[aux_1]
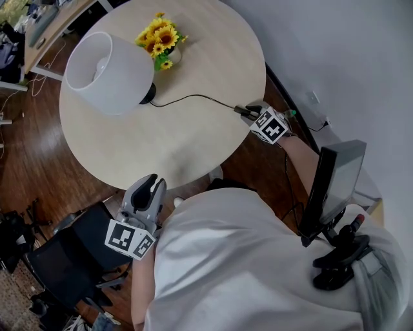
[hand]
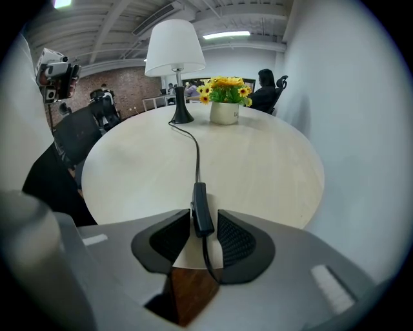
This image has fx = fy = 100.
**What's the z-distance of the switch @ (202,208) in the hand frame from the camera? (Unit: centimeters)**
10.0 cm

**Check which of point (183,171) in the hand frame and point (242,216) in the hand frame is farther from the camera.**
point (183,171) in the hand frame

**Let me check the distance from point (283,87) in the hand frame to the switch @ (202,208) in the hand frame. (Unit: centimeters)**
159.7 cm

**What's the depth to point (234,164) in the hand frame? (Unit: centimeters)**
17.4 cm

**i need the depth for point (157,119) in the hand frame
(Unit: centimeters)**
40.1 cm

